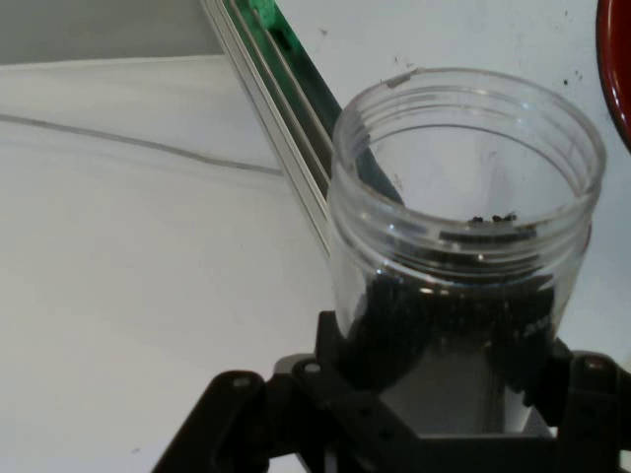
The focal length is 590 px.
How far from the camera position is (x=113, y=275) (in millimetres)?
660

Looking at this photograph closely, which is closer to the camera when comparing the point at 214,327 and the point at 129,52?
the point at 214,327

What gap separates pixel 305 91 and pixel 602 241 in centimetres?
55.7

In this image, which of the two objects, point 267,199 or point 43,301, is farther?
point 267,199

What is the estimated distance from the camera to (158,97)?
866mm

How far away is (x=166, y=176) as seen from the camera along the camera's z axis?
77.0cm

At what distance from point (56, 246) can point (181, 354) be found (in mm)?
193

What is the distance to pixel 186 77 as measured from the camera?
2.983ft

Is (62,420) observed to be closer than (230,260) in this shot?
Yes

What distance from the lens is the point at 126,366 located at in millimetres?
595

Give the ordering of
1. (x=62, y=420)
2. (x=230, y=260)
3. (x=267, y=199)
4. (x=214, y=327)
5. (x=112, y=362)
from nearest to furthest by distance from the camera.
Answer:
(x=62, y=420) < (x=112, y=362) < (x=214, y=327) < (x=230, y=260) < (x=267, y=199)

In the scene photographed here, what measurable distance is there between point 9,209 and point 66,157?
4.11 inches

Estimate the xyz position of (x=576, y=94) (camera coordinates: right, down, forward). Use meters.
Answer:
(0.143, -0.078, 0.331)

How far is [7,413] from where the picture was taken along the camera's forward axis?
54.2 cm

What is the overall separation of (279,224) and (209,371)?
0.22m

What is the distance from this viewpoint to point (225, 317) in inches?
25.71

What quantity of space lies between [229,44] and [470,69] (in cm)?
59.2

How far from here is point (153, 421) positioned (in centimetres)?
56.5

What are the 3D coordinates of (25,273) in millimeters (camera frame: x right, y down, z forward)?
(-308, 39, 638)

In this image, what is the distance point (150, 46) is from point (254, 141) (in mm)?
255

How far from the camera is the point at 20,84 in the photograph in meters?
0.82

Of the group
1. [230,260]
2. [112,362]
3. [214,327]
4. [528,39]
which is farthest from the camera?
[230,260]

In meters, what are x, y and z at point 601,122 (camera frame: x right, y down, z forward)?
(0.152, -0.060, 0.319)
